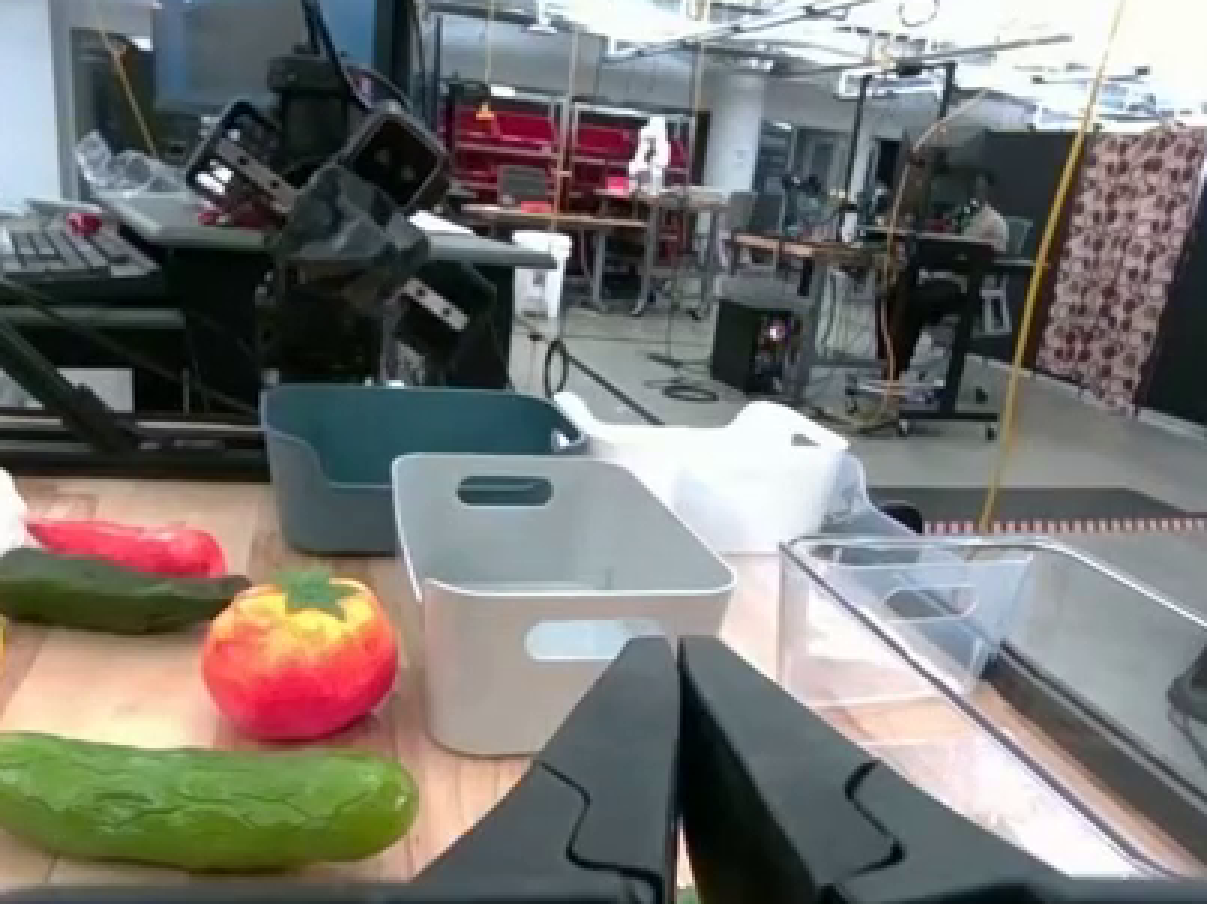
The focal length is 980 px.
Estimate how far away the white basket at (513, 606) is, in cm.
41.0
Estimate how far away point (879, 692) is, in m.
0.501
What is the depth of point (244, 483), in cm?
75.0
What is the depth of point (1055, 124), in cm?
468.8
